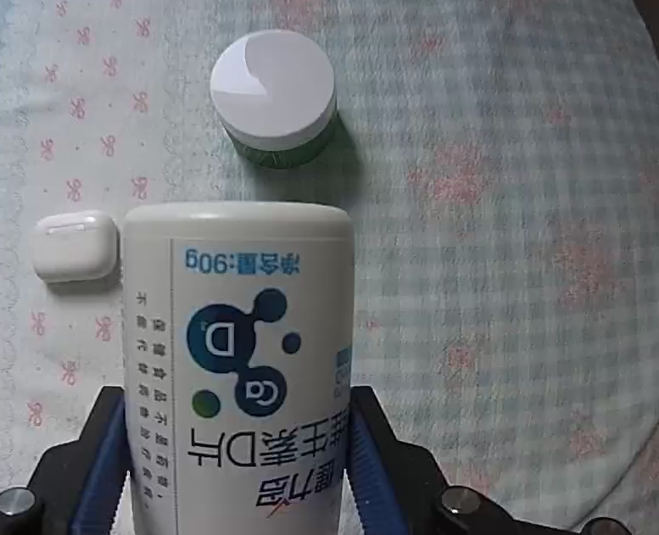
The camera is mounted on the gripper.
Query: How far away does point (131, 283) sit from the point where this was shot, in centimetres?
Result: ~9.1 centimetres
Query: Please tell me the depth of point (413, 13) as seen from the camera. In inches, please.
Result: ~12.8 inches
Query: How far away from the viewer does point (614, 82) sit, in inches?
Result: ~12.7 inches
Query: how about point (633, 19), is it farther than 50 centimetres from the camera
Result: No
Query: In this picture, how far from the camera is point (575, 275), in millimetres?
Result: ~298 millimetres
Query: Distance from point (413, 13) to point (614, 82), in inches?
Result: ~6.2 inches
